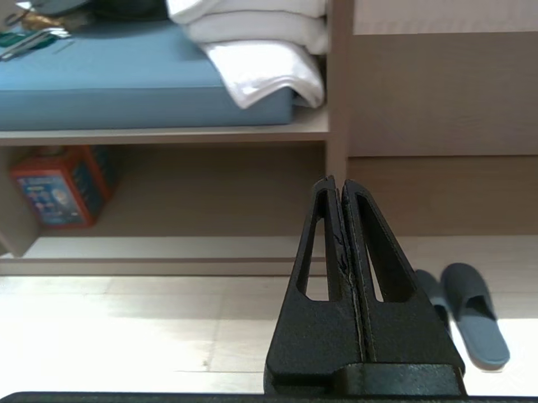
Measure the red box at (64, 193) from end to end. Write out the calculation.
Physical size ≈ 21.9 cm
Endpoints: (38, 151), (84, 226)
Apparent size = sqrt((84 - 38)^2 + (226 - 151)^2) = 88 px
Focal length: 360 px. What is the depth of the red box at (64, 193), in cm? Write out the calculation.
Distance = focal length * physical size / apparent size = 360 * 21.9 / 88 = 89.6 cm
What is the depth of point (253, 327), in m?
0.840
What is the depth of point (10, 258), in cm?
91.5
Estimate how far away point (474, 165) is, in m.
1.251
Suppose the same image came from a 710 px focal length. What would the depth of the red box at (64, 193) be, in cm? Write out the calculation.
Distance = focal length * physical size / apparent size = 710 * 21.9 / 88 = 176.7 cm
